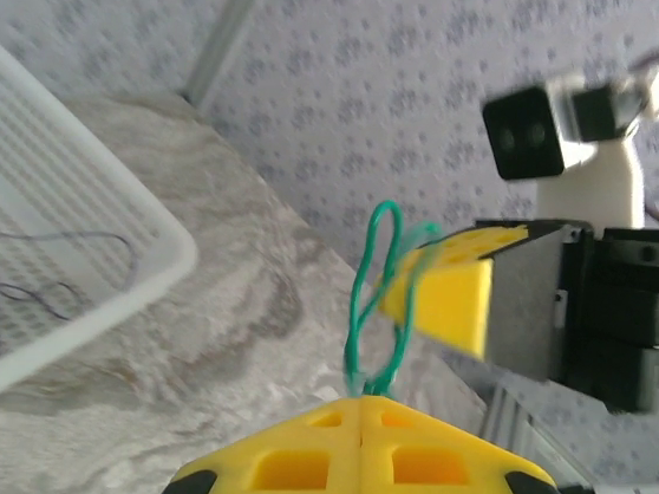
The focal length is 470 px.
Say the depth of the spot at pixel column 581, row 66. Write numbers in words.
fifty-seven centimetres
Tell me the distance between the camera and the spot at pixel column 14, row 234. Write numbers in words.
forty-four centimetres
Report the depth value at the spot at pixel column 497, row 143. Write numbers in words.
twenty-one centimetres
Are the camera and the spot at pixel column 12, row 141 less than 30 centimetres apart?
no
